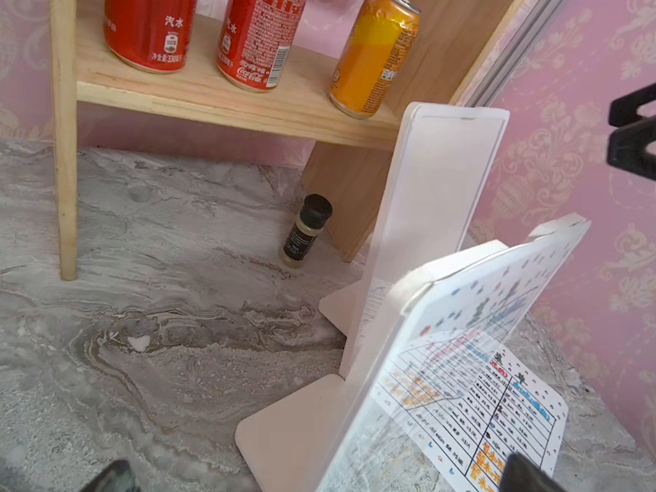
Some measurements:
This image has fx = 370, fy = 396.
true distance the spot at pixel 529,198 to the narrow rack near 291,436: 71.7cm
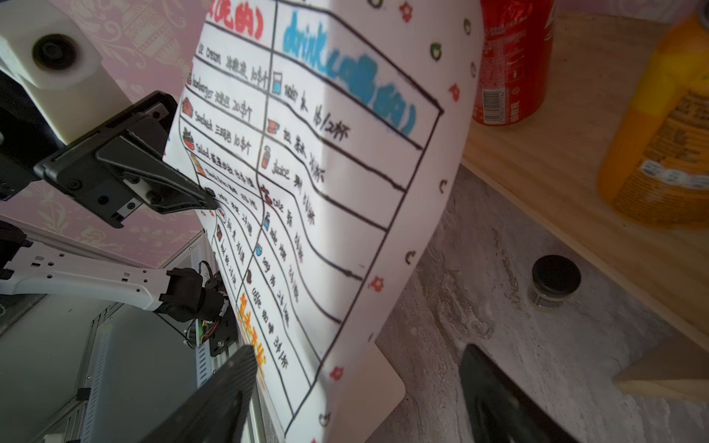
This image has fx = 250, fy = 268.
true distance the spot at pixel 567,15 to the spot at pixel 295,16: 35.3cm
